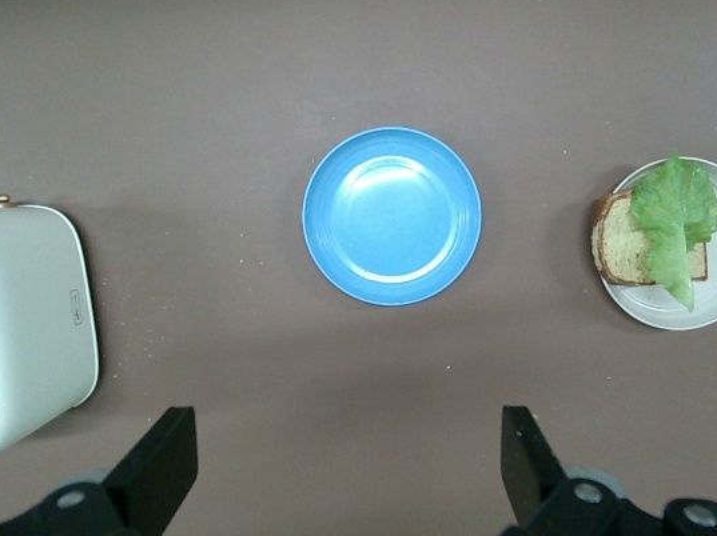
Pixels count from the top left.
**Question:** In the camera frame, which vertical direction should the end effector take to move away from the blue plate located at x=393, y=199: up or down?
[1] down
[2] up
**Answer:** [1] down

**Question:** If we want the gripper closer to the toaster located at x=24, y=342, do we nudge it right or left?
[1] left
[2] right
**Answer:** [1] left

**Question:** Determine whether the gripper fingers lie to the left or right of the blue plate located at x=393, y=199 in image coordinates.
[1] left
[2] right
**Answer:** [1] left

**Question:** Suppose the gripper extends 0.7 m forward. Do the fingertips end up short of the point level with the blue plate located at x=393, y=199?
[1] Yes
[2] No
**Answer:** [2] No

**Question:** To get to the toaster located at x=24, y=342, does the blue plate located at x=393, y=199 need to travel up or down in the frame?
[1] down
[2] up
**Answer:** [1] down

